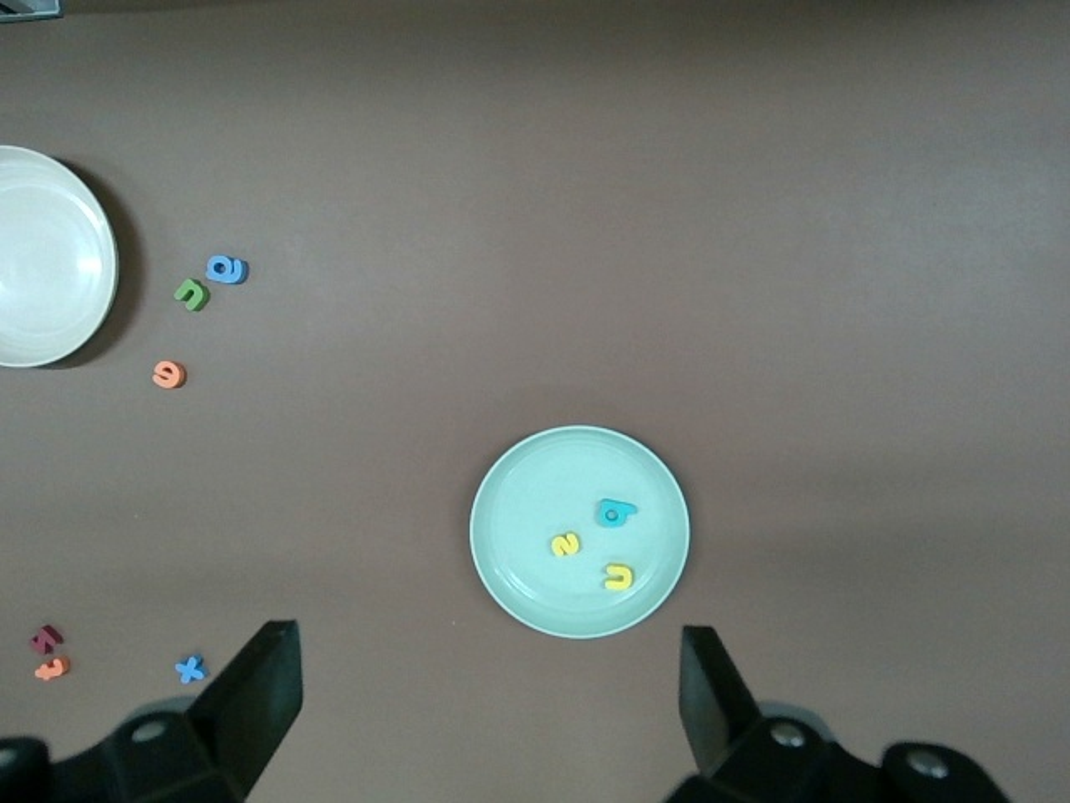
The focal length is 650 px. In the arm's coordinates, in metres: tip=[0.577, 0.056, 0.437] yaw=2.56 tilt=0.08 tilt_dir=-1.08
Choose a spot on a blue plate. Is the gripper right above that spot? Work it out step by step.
Blue plate: pixel (589, 484)
Where the gripper would land: (555, 434)
Gap right in the image ≈ 0.030 m
Gap up in the image ≈ -0.050 m
Image right, in the arm's axes = (cos(yaw), sin(yaw)) = (cos(2.56), sin(2.56)) = (-0.836, 0.549)
Image up, in the arm's axes = (-sin(yaw), cos(yaw)) = (-0.549, -0.836)
Move = gap right × image right + gap up × image up = 0.030 × (-0.836, 0.549) + (-0.050) × (-0.549, -0.836) = (0.002, 0.058) m
New position = tip + move = (0.577, 0.056) + (0.002, 0.058) = (0.579, 0.114) m
Distance to move = √(0.002² + 0.058²) = 0.058 m
Lined up (within 0.02 m)? 0.058 ≥ 0.02, so no
